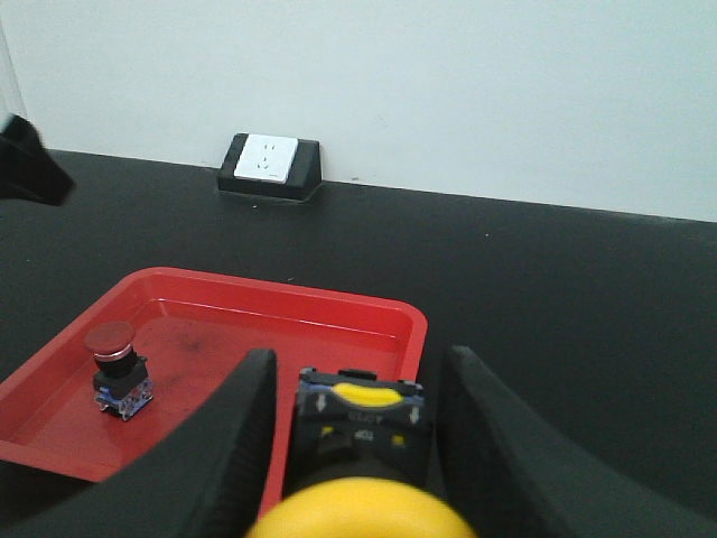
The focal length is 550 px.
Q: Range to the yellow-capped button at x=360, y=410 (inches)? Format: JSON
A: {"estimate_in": 4.1}
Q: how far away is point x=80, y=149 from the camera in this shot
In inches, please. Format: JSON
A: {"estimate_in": 40.7}
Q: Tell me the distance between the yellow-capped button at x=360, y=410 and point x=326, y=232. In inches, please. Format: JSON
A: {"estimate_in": 26.5}
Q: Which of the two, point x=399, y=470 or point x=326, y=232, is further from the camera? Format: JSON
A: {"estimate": "point x=326, y=232"}
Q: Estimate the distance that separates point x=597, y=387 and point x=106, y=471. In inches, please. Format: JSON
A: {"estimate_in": 16.4}
